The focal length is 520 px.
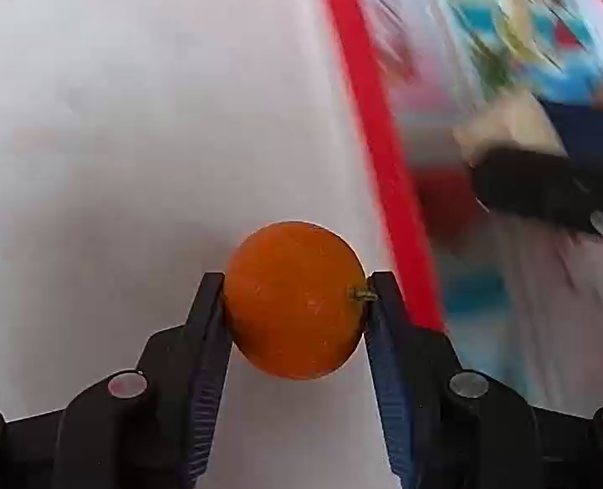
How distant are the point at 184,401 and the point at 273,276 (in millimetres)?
37

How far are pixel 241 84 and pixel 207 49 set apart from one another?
0.021 metres

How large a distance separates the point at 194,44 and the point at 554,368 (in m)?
0.217

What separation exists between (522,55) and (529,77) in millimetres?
15

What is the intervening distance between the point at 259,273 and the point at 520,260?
161 millimetres

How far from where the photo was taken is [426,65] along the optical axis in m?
0.238

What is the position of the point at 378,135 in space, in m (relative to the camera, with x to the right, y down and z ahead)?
(0.029, -0.041, 0.192)

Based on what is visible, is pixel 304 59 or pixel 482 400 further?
pixel 304 59

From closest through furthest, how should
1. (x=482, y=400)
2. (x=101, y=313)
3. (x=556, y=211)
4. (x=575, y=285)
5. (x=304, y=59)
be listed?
(x=482, y=400) → (x=556, y=211) → (x=101, y=313) → (x=304, y=59) → (x=575, y=285)

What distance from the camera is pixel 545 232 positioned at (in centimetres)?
23.6

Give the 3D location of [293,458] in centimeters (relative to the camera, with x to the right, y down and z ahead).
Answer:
(-0.3, 7.6, 17.2)

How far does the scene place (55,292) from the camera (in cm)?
15.7

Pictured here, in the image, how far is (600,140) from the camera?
128 millimetres

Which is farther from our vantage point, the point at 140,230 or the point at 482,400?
the point at 140,230

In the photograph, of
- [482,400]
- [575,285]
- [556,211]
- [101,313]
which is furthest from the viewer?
[575,285]

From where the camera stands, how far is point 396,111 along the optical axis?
0.225 meters

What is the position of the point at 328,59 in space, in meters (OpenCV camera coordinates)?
(0.012, -0.081, 0.218)

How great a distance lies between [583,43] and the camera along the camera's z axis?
29.0 centimetres

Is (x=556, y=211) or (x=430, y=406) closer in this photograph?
(x=430, y=406)

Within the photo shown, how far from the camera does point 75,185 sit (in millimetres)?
166

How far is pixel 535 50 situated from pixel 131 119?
234 mm

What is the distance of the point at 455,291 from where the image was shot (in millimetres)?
212

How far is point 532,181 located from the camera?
0.116 metres
